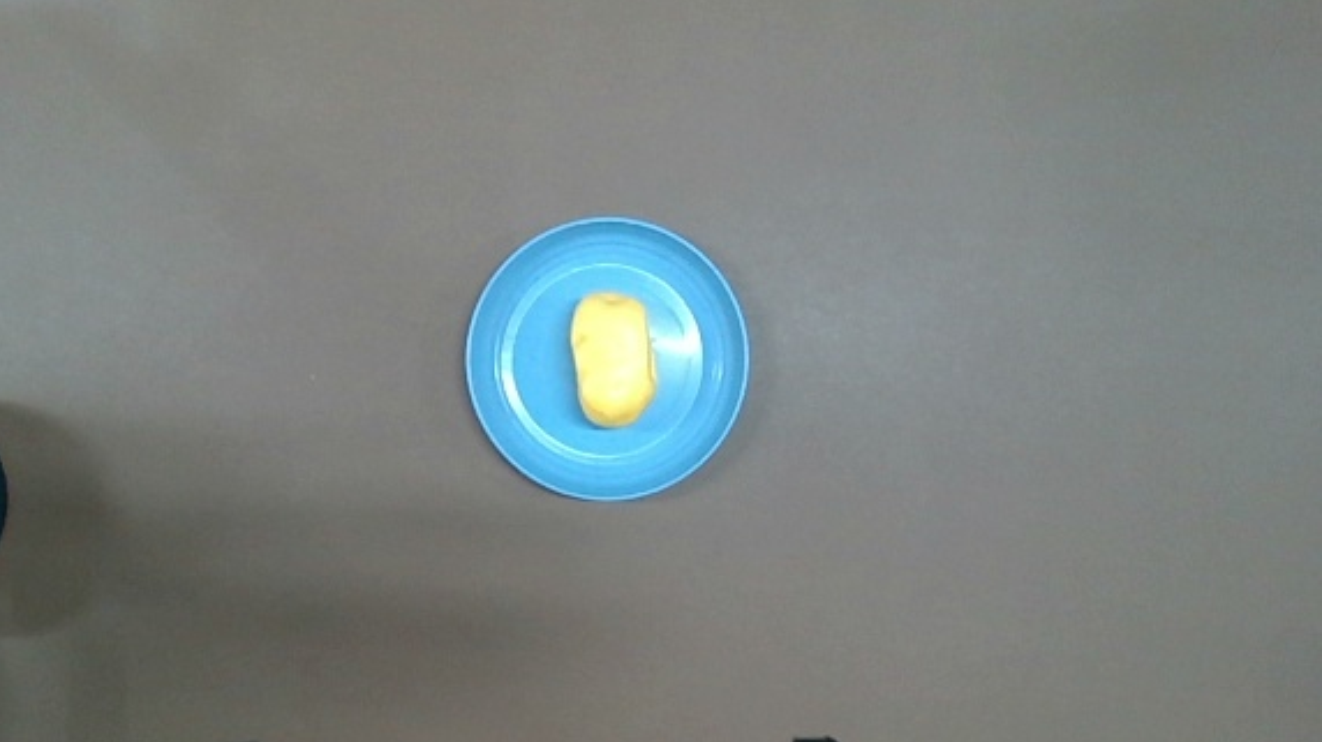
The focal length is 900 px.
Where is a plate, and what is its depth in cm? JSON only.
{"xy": [518, 352], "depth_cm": 64.2}
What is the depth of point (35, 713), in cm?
67.7
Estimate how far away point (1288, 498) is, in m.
0.625
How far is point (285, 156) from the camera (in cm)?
65.2
